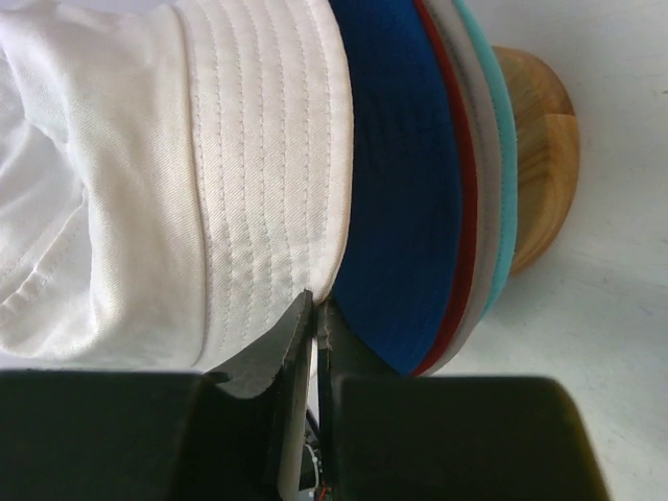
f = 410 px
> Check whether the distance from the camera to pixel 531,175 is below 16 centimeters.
No
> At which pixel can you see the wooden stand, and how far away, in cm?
543,157, 21.9 centimeters
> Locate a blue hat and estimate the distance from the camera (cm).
402,177, 15.8 centimeters
